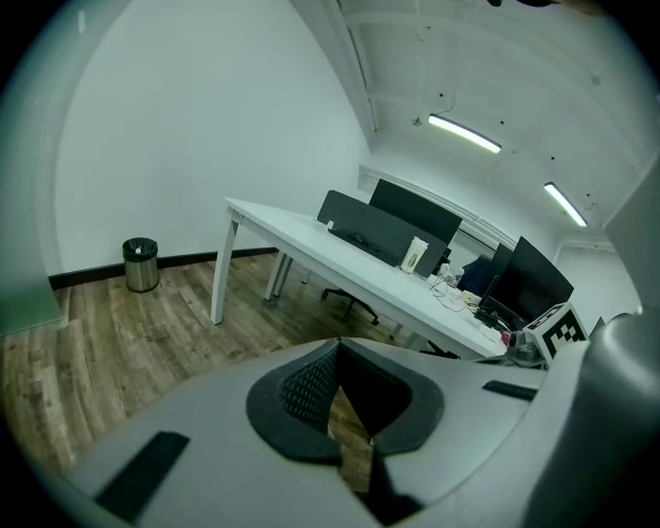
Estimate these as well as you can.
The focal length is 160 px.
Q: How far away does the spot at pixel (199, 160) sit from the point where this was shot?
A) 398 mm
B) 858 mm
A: B
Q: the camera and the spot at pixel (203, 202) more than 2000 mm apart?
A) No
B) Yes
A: A
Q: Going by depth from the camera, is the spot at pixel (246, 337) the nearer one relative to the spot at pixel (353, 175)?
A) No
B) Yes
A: B
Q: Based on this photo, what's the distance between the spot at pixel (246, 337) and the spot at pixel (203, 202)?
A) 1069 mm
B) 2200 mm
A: A
